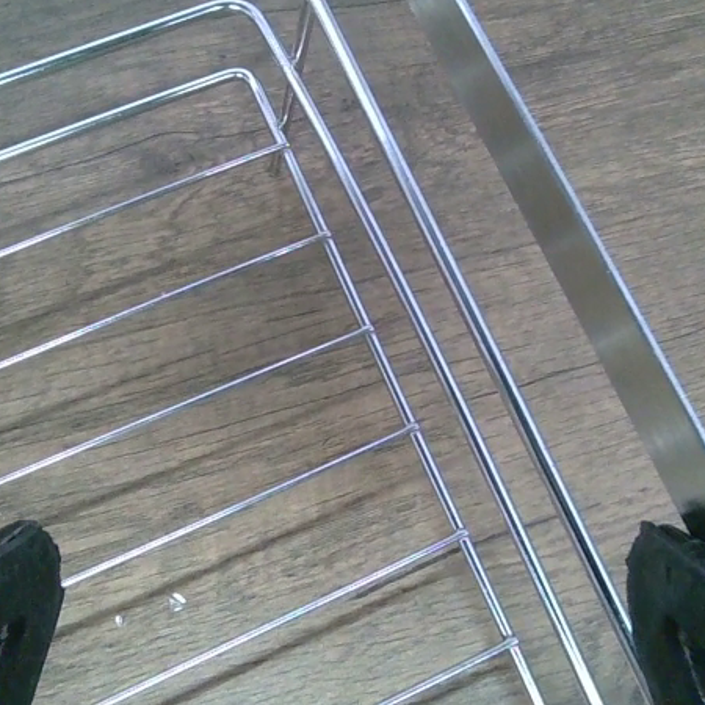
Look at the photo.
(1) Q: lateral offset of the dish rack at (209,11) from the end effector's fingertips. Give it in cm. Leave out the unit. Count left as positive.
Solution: +3.5
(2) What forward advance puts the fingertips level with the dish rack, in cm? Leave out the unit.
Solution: 10.7
